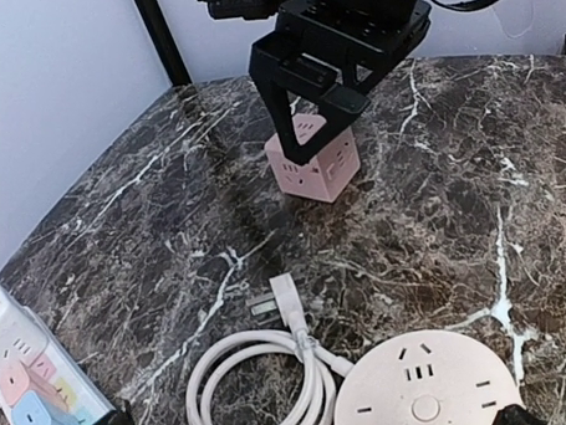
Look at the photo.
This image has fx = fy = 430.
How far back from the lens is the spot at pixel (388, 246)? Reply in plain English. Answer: 0.329 meters, roughly.
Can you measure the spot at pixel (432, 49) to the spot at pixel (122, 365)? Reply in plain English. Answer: It comes to 0.620 meters.
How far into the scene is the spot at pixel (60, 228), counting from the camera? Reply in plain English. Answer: The camera is 0.526 meters from the spot at pixel (60, 228).
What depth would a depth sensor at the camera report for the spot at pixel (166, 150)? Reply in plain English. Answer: Roughly 0.582 meters from the viewpoint.
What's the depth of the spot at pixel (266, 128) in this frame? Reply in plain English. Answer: Maybe 0.534 meters.
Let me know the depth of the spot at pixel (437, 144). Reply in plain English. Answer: 0.405 meters.
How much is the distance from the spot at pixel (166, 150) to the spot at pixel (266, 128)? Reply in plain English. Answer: 0.153 meters or so.
